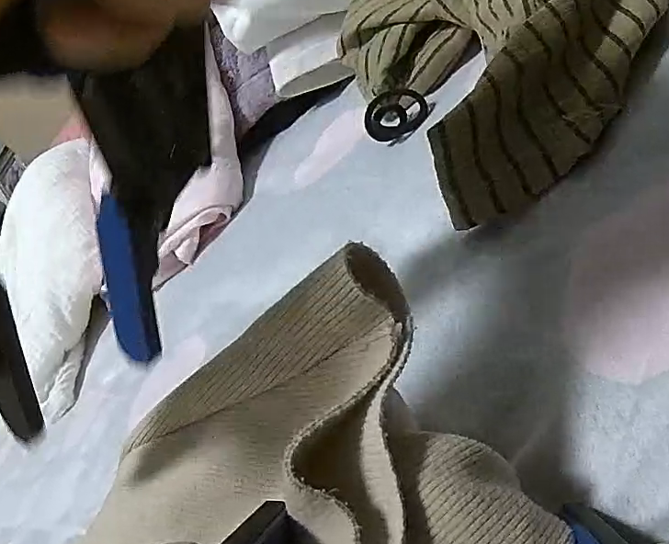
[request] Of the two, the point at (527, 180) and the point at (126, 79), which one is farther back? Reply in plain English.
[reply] For the point at (527, 180) versus the point at (126, 79), the deeper object is the point at (527, 180).
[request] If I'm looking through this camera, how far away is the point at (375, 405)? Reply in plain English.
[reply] The estimated depth of the point at (375, 405) from the camera is 154 millimetres.
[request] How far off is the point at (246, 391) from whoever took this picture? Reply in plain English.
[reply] Looking through the camera, the point at (246, 391) is about 178 millimetres away.
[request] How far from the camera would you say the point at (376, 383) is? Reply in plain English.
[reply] The z-distance from the camera to the point at (376, 383) is 157 millimetres.
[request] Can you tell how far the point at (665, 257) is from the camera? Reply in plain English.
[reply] Seen from the camera, the point at (665, 257) lies at a depth of 178 millimetres.
